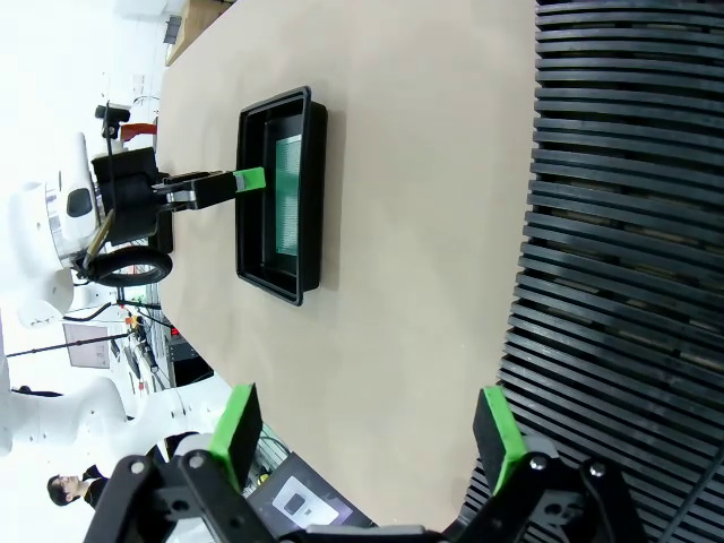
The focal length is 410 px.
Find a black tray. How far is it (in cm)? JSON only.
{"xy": [277, 215], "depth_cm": 42.3}
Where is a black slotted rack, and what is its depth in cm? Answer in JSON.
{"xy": [612, 370], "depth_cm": 16.5}
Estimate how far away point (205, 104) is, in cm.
57.6
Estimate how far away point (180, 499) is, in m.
0.085
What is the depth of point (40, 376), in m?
2.367
